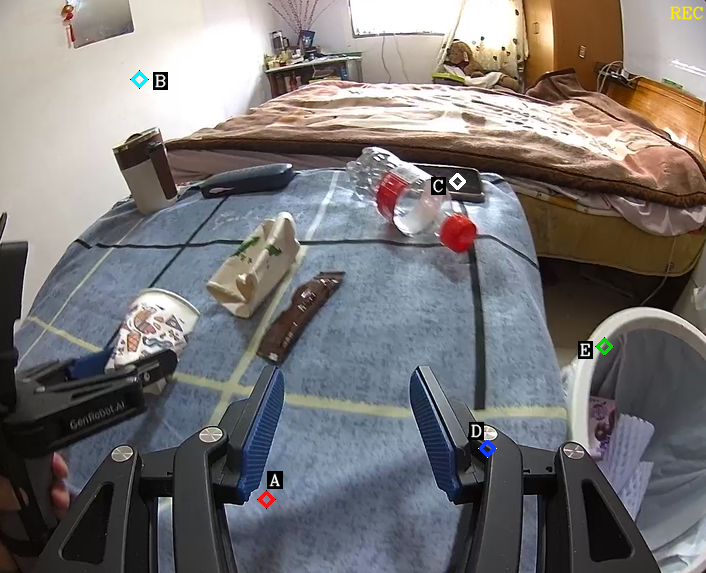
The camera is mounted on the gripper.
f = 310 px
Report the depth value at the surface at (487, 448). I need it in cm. 7.0
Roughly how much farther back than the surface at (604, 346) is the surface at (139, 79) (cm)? 86.6
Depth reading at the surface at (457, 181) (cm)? 36.1
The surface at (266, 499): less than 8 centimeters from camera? no
